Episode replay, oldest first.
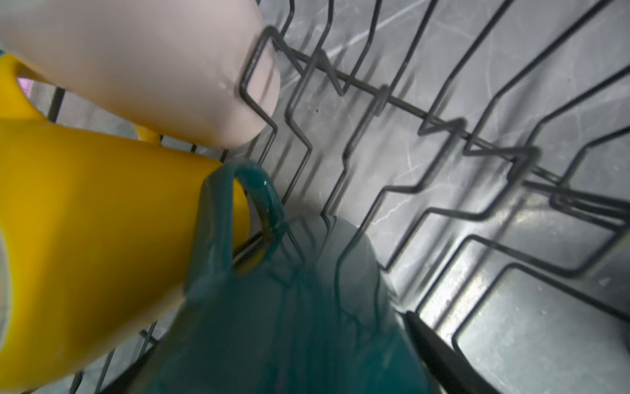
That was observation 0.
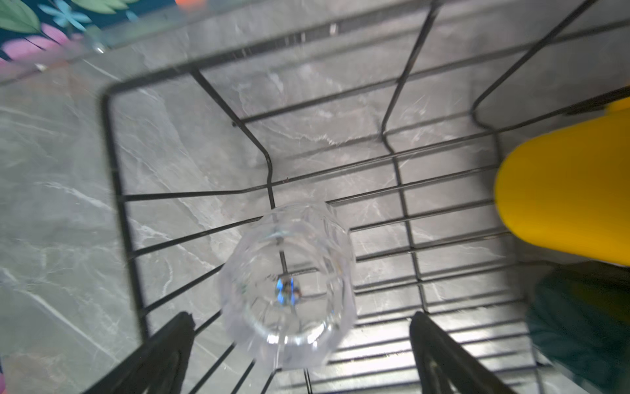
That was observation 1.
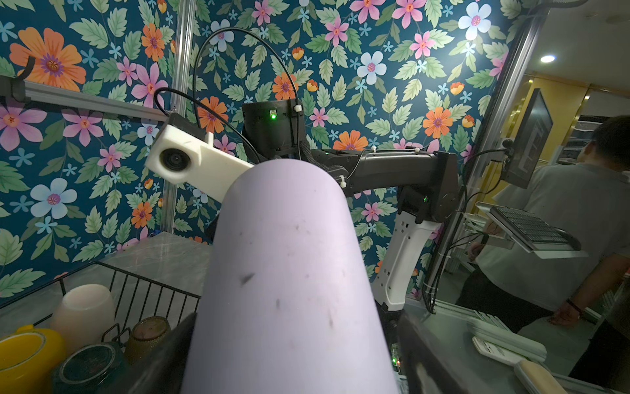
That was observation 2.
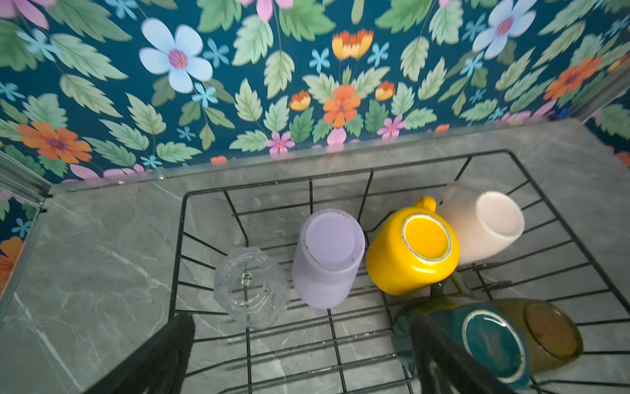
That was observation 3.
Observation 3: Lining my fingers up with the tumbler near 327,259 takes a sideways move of 2.4 cm right.
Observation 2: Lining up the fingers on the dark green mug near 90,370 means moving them 23.6 cm left and 18.4 cm down.
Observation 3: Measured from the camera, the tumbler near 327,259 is 19.3 cm away.
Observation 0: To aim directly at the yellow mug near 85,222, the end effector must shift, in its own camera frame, up.
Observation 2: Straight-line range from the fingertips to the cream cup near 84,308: 40.7 cm.
